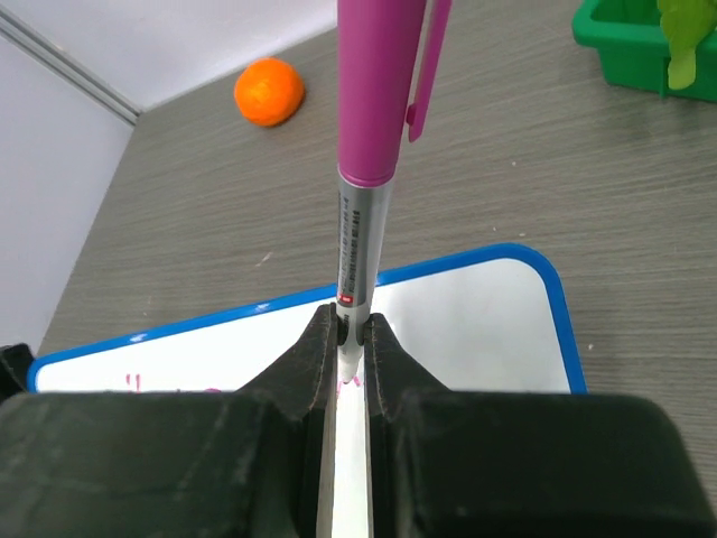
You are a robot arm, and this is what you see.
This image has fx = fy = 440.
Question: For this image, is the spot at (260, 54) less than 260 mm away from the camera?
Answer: No.

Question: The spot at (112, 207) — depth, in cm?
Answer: 68.9 cm.

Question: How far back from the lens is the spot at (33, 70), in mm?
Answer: That's 698 mm.

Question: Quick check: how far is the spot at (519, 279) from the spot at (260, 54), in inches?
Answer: Estimated: 24.0 in.

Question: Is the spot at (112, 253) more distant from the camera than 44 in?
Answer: No.

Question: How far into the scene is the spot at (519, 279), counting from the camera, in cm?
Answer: 16.2 cm from the camera.

